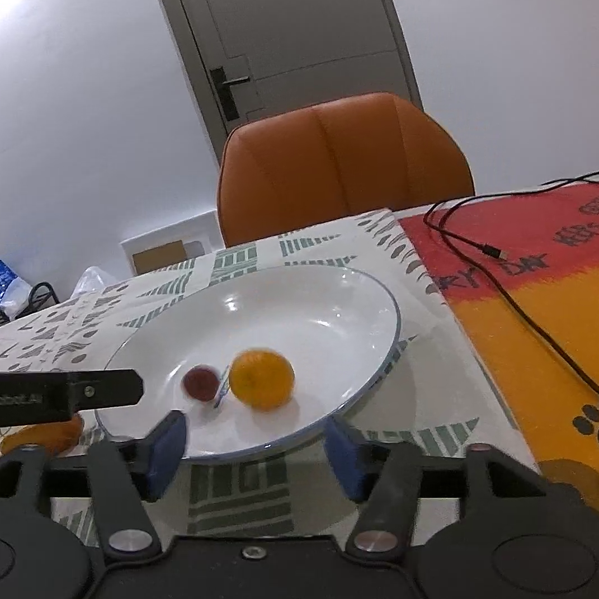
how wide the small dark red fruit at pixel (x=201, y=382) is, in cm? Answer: Best guess: 2.6cm.
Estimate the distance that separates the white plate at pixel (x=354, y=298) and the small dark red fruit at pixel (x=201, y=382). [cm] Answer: It comes to 12.4cm.
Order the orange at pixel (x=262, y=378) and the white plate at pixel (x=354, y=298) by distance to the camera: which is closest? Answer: The orange sits closer.
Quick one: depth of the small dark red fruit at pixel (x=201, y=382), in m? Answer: Depth: 0.283m.
